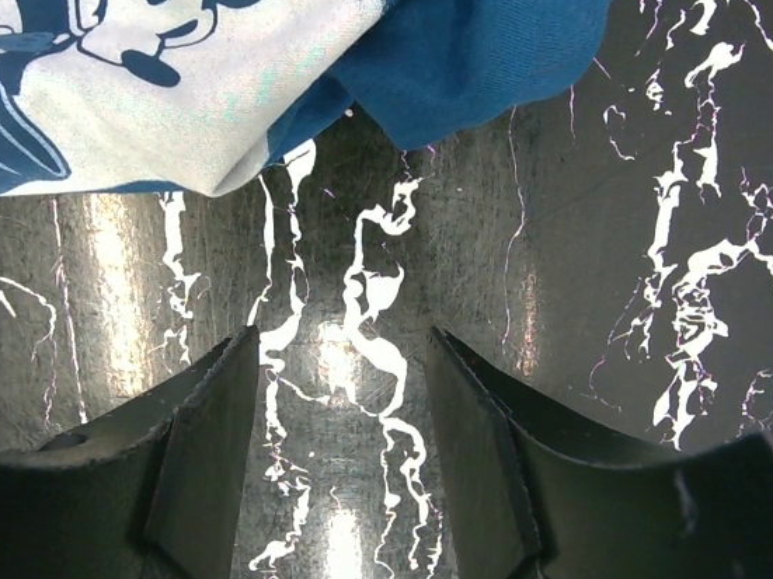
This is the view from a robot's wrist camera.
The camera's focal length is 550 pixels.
you're the gripper. is the blue cloth at (70, 59) less than 60 millimeters from your fingertips? Write 1 for yes and 0 for no.
=> 0
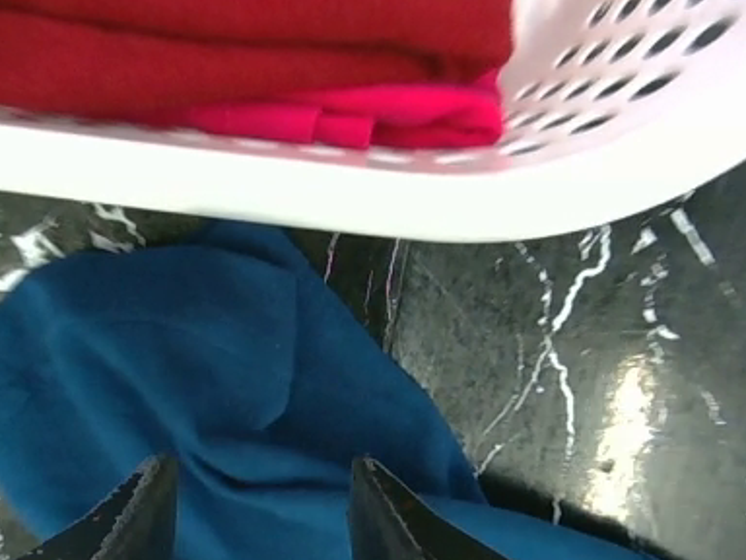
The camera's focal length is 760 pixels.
you're the gripper. is the basket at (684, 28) less than 55 millimeters from your fingertips? Write 1 for yes and 0 for no.
=> 0
